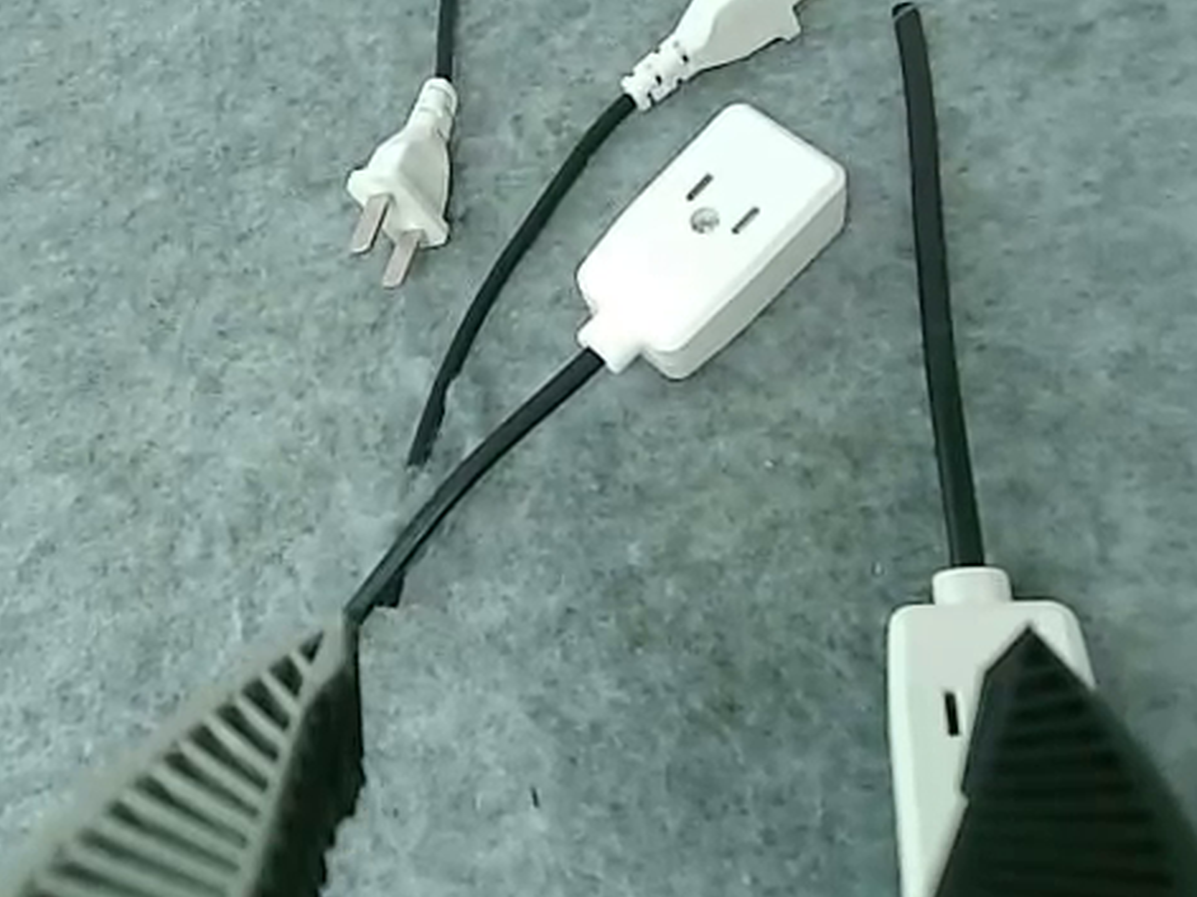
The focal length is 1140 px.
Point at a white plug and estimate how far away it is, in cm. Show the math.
Location: (725, 227)
Opposite edges: (602, 355), (805, 146)
Size in the image = sqrt((805 - 602)**2 + (355 - 146)**2) = 291 px
Physical size ~ 5.7 cm
Distance from the camera = focal length * physical size / size in the image = 1140 * 5.7 / 291 = 22.3 cm
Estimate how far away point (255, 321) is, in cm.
27.4
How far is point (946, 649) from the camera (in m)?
0.184
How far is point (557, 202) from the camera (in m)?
0.261
